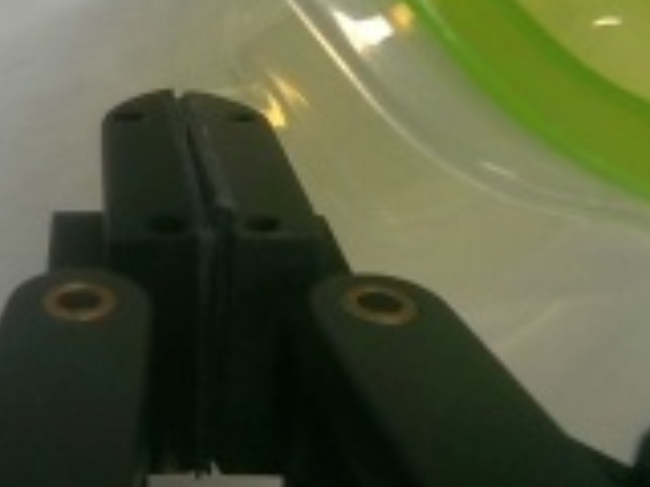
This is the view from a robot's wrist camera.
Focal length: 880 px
How much distance separates the camera from point column 392, row 10?
=> 13.0 cm
Depth ordering question: point column 241, row 176 in front of point column 631, row 196 relative to the camera? (Y/N)
=> Y
Give the depth of point column 396, row 156 relative to the camera.
=> 12.7 cm
distance from camera to point column 591, row 342?
=> 13.5 cm
How far does the camera sit from point column 574, row 346?
=> 13.2 cm
From where this photo was taken, how far away is point column 647, row 306?
=> 14.4 cm
